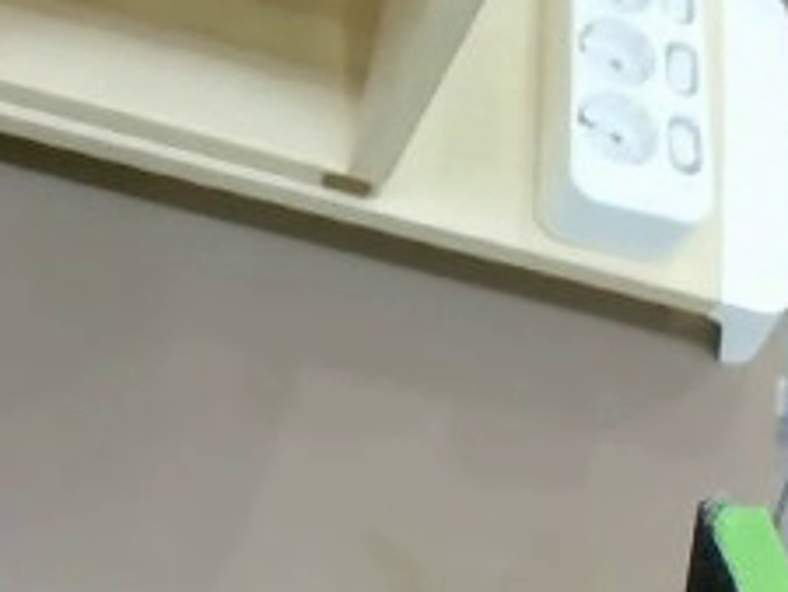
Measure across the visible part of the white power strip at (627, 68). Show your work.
True size ≈ 7.7 cm
Endpoints: (544, 68), (705, 68)
Size in the image = 705 - 544 = 161 px
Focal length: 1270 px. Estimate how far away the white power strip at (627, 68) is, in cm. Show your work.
Depth = focal length * true size / size in the image = 1270 * 7.7 / 161 = 60.7 cm
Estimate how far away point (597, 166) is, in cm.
53.2
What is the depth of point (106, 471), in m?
0.524
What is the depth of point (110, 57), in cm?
53.9
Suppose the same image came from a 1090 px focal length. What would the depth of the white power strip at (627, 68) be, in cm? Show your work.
Depth = focal length * true size / size in the image = 1090 * 7.7 / 161 = 52.1 cm
